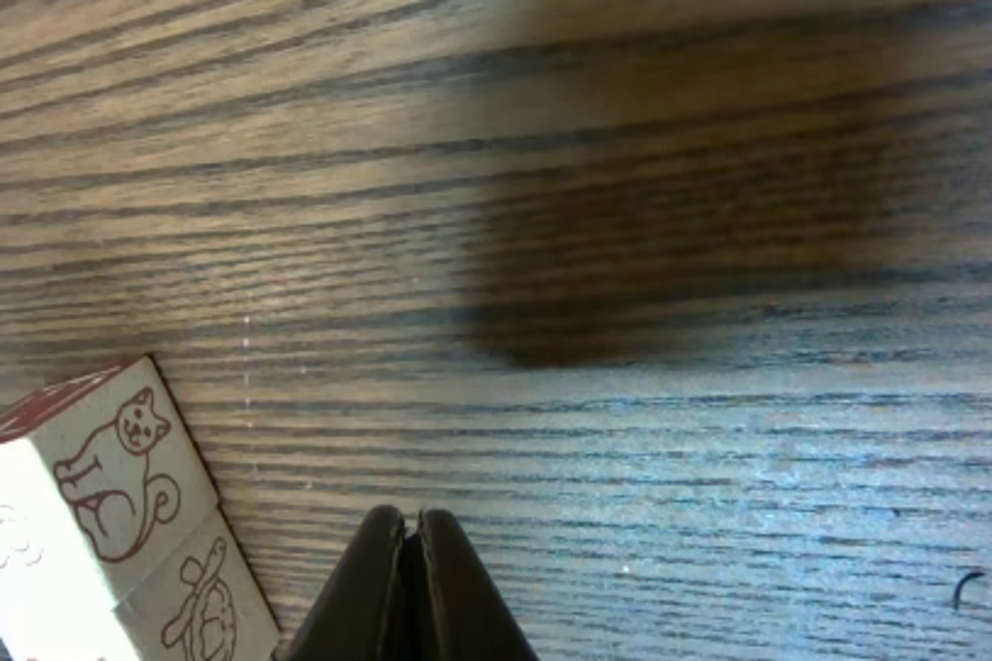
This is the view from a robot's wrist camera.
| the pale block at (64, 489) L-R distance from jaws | 5.1 cm to the left. |
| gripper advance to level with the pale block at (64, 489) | 2.1 cm. |
